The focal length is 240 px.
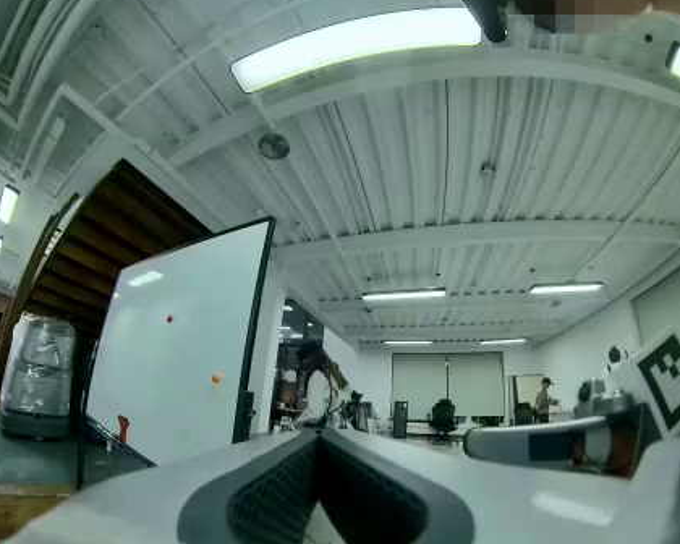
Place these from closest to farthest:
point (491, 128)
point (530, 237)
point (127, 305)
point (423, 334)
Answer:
1. point (127, 305)
2. point (491, 128)
3. point (530, 237)
4. point (423, 334)

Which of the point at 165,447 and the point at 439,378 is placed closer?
the point at 165,447

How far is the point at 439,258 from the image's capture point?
3.10m

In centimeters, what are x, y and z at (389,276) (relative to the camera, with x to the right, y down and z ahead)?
(71.9, 5.4, 356.5)

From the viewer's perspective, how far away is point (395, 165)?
198.1 cm

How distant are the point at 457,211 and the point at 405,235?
0.58 metres

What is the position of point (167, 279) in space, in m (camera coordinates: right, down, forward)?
(-0.732, 0.016, 0.891)

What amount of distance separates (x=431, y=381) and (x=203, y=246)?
5417mm

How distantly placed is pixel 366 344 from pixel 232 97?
454.5cm

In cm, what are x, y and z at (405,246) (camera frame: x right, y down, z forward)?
(69.0, -26.8, 258.0)

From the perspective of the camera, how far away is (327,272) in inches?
141.34

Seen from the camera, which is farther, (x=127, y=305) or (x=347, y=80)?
(x=347, y=80)

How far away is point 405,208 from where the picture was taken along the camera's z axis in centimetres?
241.2

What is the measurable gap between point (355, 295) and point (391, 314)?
33.01 inches

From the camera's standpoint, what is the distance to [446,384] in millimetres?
4879

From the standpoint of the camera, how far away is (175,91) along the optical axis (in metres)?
1.30

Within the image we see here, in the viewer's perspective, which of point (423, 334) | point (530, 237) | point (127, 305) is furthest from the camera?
point (423, 334)

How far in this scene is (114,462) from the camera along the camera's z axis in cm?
108.0

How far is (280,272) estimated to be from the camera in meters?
3.24

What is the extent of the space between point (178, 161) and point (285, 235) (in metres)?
1.45

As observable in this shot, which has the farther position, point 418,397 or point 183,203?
point 418,397

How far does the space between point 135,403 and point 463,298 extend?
435.0 centimetres

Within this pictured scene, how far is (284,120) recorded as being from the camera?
1623 mm
